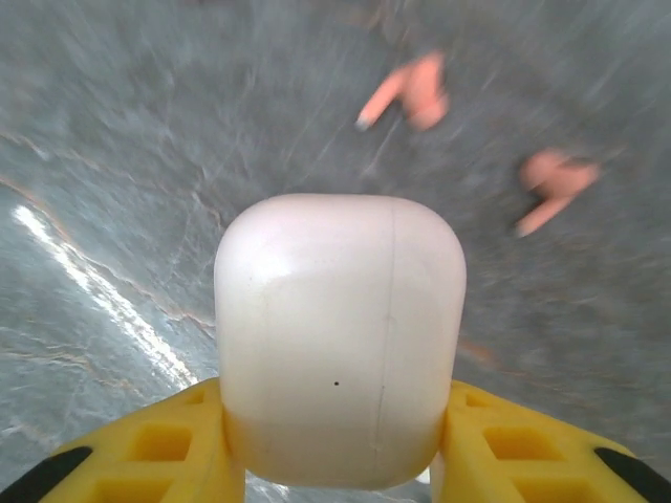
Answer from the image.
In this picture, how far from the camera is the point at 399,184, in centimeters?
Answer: 14.9
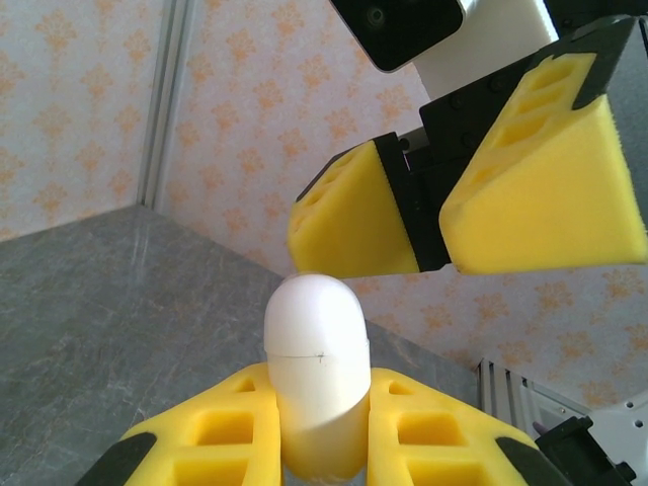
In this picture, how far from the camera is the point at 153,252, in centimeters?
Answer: 65.8
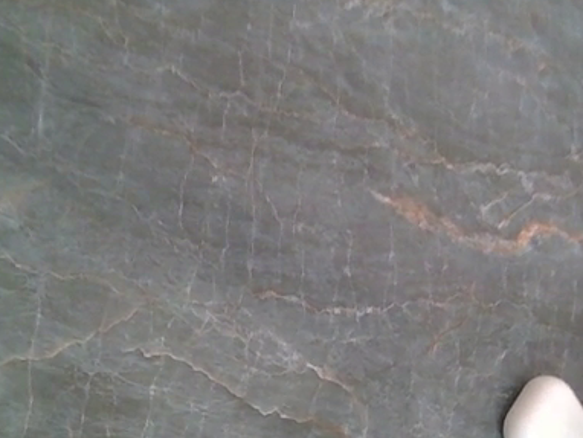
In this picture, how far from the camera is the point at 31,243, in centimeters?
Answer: 18.8
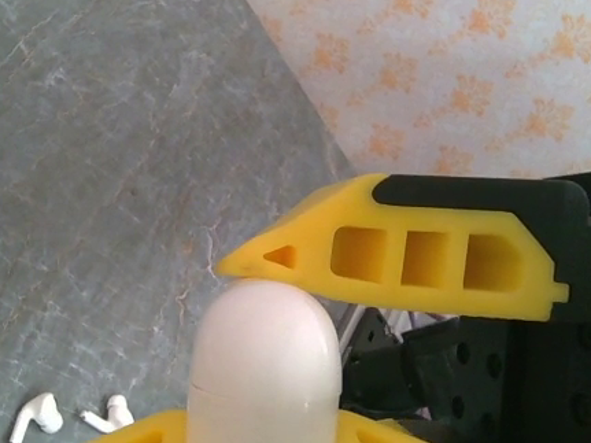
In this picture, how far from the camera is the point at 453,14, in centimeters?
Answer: 65.8
